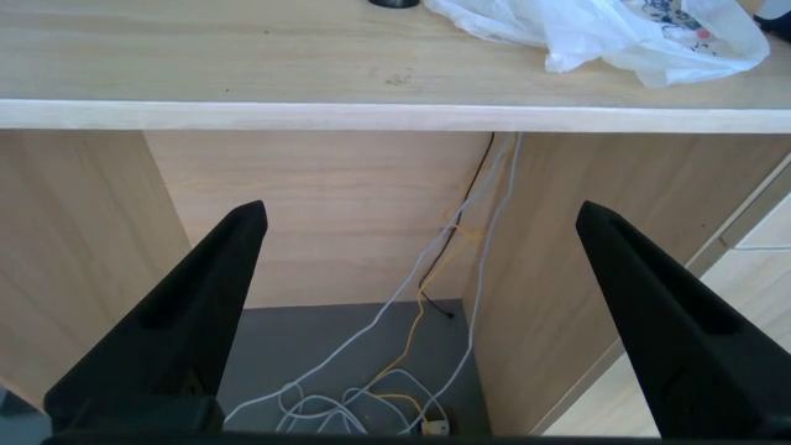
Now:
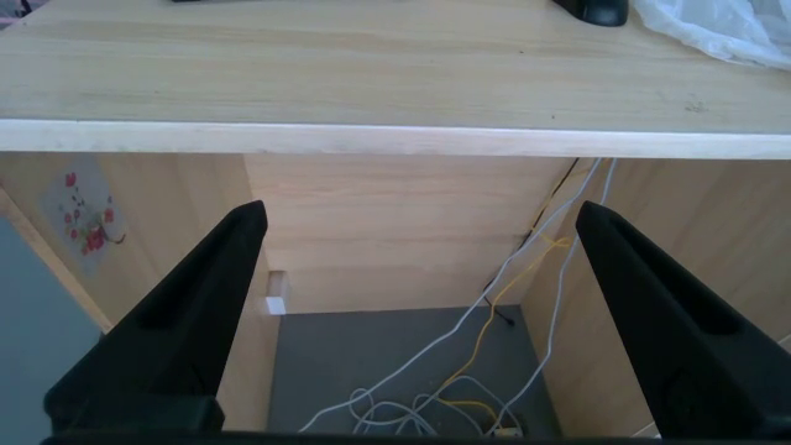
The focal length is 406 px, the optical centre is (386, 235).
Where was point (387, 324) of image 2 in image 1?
[324, 318]
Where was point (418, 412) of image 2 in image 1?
[346, 405]
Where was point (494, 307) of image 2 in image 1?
[434, 301]
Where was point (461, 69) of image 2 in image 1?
[173, 50]
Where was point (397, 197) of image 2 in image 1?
[311, 190]
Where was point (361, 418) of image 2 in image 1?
[288, 411]
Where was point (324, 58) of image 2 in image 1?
[45, 41]
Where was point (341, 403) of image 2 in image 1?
[264, 396]
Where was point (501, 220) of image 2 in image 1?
[423, 213]
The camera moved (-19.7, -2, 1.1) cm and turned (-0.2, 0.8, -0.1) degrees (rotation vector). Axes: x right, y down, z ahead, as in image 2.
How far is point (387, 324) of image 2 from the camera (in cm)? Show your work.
Same point in image 1: (324, 318)
Lens distortion: small
With the camera's turn undone = (324, 318) rotated by (0.2, -0.8, 0.1) degrees = (318, 317)
Shift in x = 318 − 387 = -69 px
Pixels from centre = 318 − 386 = -68 px
Depth = (focal length × move right − pixels from centre × move ahead) / shift = (406 × (-19.7) − (-68) × 1.1) / (-69) = (-7998.2 − (-74.8)) / (-69) = -7923.4 / (-69) = 114.8 cm
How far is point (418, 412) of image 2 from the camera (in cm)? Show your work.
Same point in image 1: (346, 405)
Lens distortion: small
With the camera's turn undone = (346, 405) rotated by (0.2, -0.8, 0.1) degrees = (340, 404)
Shift in x = 340 − 418 = -78 px
Pixels from centre = 340 − 386 = -46 px
Depth = (focal length × move right − pixels from centre × move ahead) / shift = (406 × (-19.7) − (-46) × 1.1) / (-78) = (-7998.2 − (-50.6)) / (-78) = -7947.6 / (-78) = 101.9 cm
